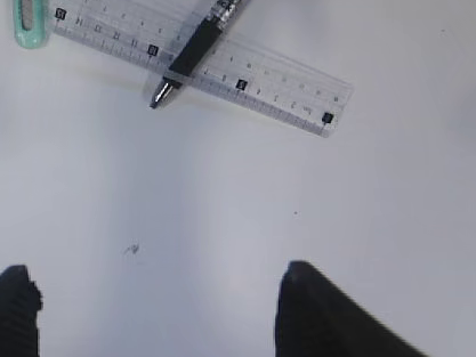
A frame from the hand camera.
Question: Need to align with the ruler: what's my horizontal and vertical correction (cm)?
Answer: left 2.0, up 2.2

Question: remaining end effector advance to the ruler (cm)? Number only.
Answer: 19.1

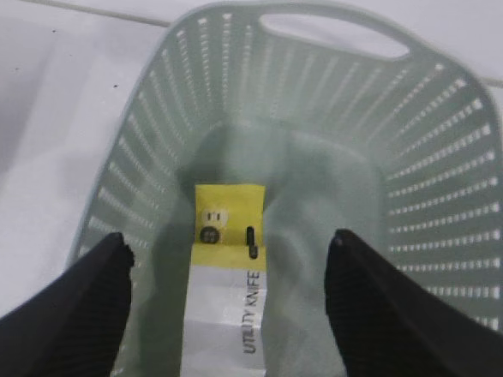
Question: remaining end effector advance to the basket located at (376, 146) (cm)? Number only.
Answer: 12.6

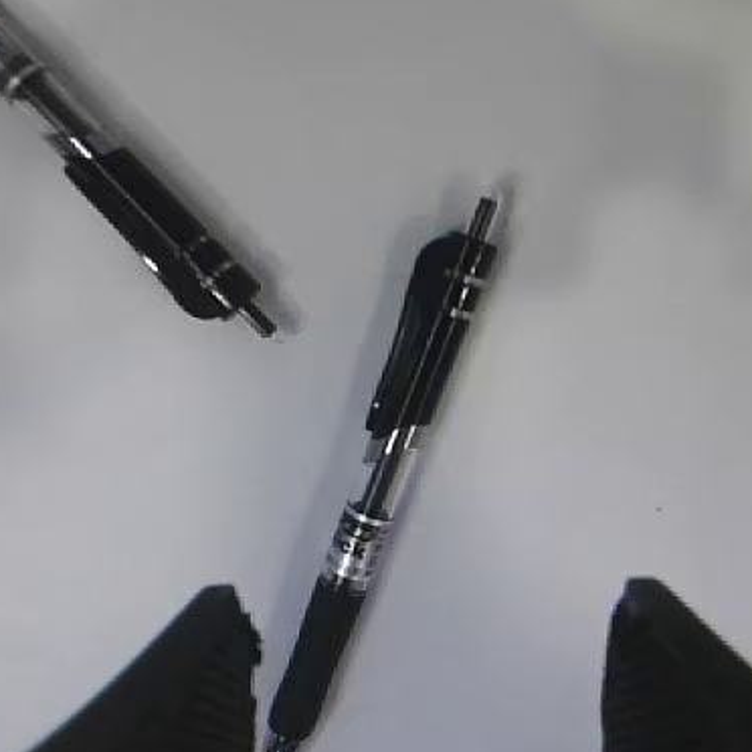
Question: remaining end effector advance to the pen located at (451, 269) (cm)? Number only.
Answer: 10.5

